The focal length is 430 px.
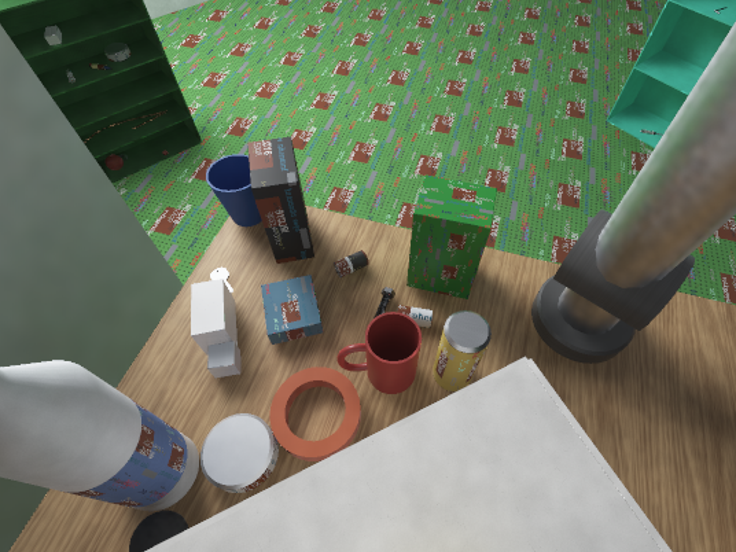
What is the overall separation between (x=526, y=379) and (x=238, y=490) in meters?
0.358

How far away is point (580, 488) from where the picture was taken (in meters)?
0.294

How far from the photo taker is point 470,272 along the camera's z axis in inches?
23.59

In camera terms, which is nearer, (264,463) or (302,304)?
(264,463)

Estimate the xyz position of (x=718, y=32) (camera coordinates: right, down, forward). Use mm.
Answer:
(1474, -1021, 1753)

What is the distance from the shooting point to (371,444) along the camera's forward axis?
0.315m

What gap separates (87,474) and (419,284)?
1.483 ft

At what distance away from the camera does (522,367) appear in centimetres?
34.3

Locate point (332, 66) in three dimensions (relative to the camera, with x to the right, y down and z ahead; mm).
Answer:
(-188, -1164, 2420)

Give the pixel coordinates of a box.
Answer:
[291, 309]

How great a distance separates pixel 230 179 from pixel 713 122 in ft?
2.127

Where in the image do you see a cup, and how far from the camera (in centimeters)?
(231, 179), 73.3 centimeters

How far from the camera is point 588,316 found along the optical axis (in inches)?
21.74

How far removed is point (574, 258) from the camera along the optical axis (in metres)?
0.498

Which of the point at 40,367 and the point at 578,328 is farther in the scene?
the point at 578,328

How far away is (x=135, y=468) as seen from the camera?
0.411m

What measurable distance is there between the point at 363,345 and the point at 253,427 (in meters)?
0.164

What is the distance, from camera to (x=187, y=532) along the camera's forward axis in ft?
0.946

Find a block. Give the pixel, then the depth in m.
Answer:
[212,313], 0.584 m

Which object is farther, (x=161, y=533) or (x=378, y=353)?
(x=378, y=353)
